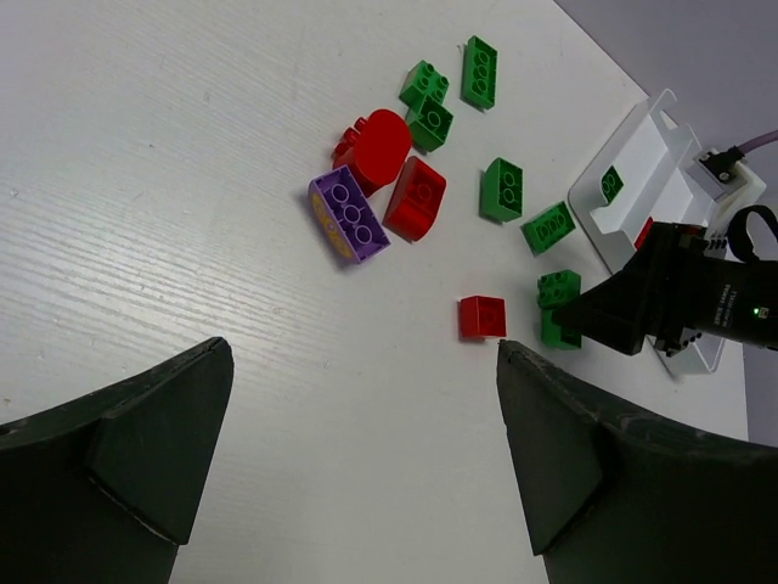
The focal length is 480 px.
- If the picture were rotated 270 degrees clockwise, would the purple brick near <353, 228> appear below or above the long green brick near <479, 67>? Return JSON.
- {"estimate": "below"}
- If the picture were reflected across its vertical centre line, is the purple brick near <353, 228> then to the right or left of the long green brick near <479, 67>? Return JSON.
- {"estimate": "right"}
